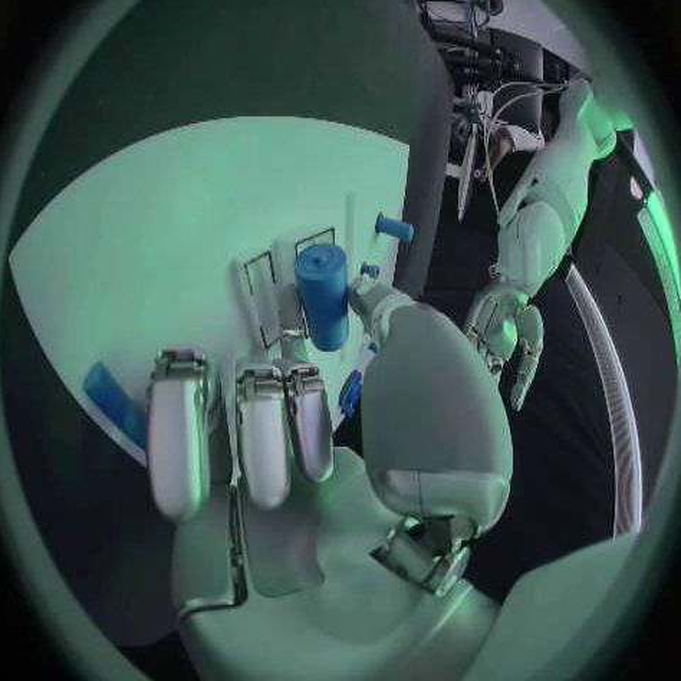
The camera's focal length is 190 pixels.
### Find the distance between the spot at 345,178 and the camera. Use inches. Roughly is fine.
About 6in

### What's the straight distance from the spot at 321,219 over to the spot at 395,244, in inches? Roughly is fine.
About 8in

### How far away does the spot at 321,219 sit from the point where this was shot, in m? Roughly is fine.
About 0.15m

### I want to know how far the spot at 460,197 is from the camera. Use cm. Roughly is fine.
About 108cm

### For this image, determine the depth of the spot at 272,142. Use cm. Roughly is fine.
About 9cm

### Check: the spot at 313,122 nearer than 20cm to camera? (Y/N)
Y

